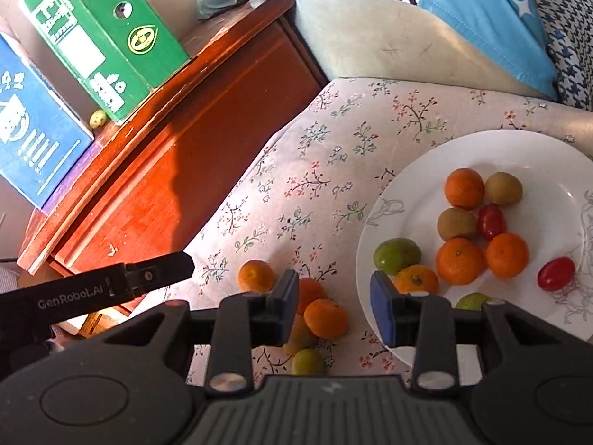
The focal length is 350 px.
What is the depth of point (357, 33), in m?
0.40
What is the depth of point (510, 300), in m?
0.20
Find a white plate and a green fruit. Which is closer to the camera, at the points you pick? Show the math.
White plate: at (569, 211), depth ≈ 21.4 cm
Green fruit: at (395, 254), depth ≈ 24.5 cm
Depths: 21.4 < 24.5
Answer: white plate
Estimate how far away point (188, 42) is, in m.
0.53
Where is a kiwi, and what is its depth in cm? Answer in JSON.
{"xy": [503, 188], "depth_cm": 23.4}
